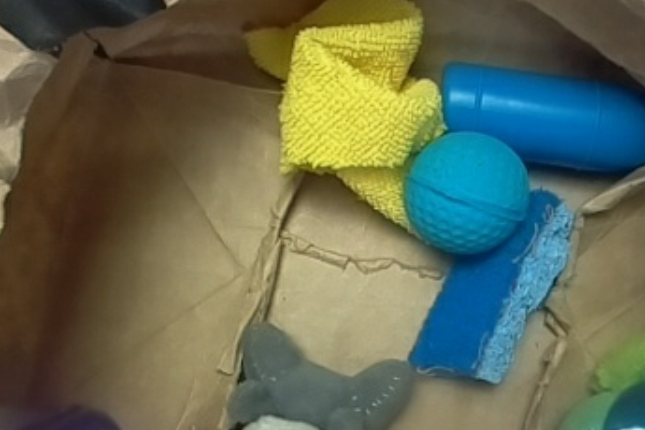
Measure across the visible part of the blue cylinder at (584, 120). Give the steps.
Physical size ≈ 3.1 cm
Edge pixels: (577, 170), (590, 82)
Size in pixels = √((590 - 577)² + (170 - 82)²) = 89 px
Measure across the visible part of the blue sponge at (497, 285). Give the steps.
Physical size ≈ 7.1 cm
Edge pixels: (448, 375), (550, 192)
Size in pixels = √((550 - 448)² + (375 - 192)²) = 210 px
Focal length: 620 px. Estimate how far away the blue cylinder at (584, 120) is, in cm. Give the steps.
Depth = focal length × physical size / size in pixels = 620 × 3.1 / 89 = 21.6 cm
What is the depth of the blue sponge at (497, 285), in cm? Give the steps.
Depth = focal length × physical size / size in pixels = 620 × 7.1 / 210 = 21.0 cm
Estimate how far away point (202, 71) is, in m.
0.249
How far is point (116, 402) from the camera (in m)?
0.231
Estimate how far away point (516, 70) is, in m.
0.221
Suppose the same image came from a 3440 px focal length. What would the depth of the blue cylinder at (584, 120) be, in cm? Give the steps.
Depth = focal length × physical size / size in pixels = 3440 × 3.1 / 89 = 119.8 cm
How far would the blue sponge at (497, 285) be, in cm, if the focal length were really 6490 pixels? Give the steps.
Depth = focal length × physical size / size in pixels = 6490 × 7.1 / 210 = 219.4 cm
